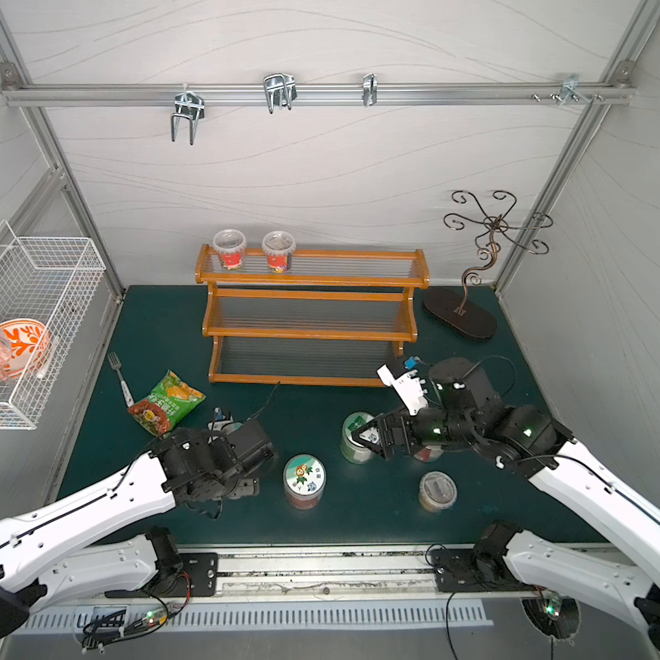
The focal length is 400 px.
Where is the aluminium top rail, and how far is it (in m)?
(11, 94), 0.799 m
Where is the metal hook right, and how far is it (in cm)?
(571, 83), 78.8 cm
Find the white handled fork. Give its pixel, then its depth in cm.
(115, 362), 106.4 cm
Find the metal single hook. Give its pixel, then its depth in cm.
(369, 93), 80.4 cm
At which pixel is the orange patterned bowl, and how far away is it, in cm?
(29, 340), 69.0 cm
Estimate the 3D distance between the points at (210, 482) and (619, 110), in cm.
107.7
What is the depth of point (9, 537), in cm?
41.6
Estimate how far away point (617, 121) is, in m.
0.848
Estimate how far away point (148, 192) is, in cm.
102.9
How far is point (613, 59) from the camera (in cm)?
80.4
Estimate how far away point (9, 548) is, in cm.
41.0
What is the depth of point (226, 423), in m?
0.667
